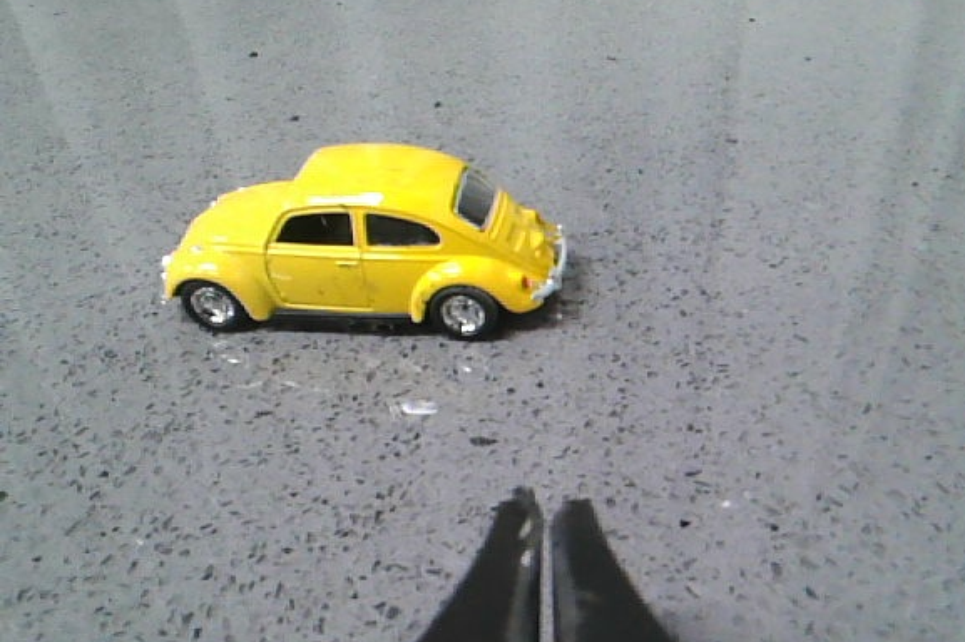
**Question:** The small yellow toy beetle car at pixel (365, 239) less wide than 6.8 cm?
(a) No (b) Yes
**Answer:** b

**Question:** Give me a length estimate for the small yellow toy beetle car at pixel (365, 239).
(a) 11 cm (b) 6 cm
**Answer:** a

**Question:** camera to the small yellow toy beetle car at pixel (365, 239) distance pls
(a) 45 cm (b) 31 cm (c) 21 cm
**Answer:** c

